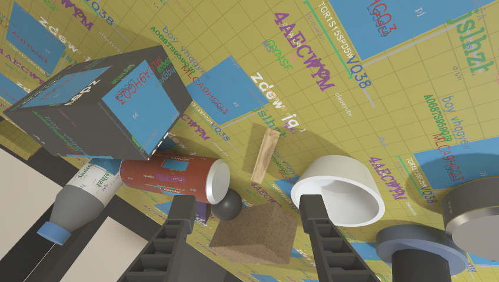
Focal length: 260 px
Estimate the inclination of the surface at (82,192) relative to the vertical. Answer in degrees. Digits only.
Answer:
0
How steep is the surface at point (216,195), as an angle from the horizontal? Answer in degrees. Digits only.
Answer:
89
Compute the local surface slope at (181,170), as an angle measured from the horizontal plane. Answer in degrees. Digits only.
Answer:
71
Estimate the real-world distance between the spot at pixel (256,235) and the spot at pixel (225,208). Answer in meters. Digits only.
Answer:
0.05
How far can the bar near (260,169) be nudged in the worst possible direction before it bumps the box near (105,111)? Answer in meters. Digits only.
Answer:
0.08
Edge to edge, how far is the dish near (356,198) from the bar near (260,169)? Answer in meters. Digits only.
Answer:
0.04
